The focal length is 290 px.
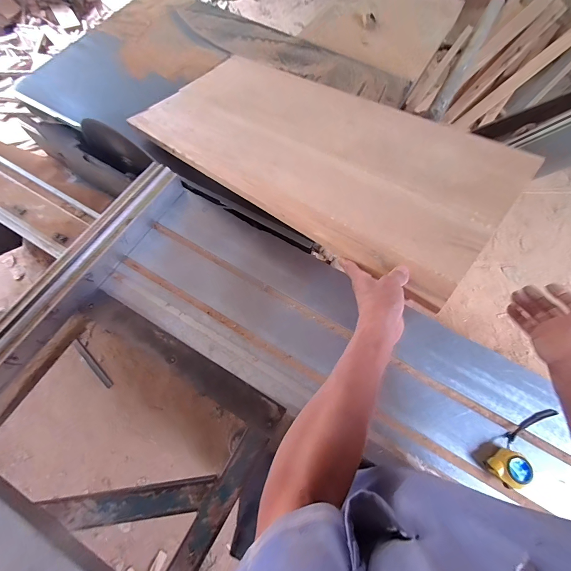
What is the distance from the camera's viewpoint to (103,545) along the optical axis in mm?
1201

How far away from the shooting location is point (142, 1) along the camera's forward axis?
3.324 ft

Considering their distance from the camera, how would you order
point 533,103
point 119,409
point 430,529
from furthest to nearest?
point 533,103, point 119,409, point 430,529

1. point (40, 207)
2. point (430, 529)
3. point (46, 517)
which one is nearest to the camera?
point (430, 529)

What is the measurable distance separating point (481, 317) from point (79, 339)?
2018 mm

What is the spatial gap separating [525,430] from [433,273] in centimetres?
37.3

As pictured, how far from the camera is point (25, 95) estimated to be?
0.849m

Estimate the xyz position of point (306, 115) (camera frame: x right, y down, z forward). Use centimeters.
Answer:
(4.7, -39.1, 67.7)

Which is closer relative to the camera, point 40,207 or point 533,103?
point 40,207

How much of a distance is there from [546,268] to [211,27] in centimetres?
188.3

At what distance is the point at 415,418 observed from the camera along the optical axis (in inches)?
21.47

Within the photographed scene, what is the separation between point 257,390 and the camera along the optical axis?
556 millimetres

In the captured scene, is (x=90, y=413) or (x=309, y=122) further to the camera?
(x=90, y=413)

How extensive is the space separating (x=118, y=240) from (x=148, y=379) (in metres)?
0.932

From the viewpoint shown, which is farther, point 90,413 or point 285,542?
point 90,413

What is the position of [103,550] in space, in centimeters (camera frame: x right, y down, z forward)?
(-74.2, 107.8, 119.6)

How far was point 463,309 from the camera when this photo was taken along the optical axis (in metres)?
1.548

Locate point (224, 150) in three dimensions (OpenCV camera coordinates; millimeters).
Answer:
(-137, -302, 656)

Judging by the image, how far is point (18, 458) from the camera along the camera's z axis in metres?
1.279

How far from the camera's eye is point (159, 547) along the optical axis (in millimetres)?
1154

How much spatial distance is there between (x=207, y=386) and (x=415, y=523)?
425mm

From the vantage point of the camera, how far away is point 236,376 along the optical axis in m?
0.565

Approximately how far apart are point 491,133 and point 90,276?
1106 mm
